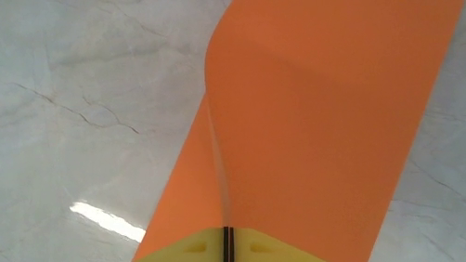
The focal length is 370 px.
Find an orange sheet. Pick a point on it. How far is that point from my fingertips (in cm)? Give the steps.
Where the fingertips would meet: at (229, 248), depth ≈ 9.3 cm
Orange sheet: at (328, 45), depth ≈ 16.9 cm
Forward = object depth - fingertip depth = 16.9 - 9.3 = 7.6 cm
Right of the fingertips ≈ 4.7 cm
Down from the fingertips ≈ -6.6 cm
Distance = √(forward² + right² + down²) = √(7.6² + 4.7² + (-6.6)²) = 11.1 cm
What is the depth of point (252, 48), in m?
0.175
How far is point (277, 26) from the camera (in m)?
0.173
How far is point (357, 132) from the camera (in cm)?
16.4
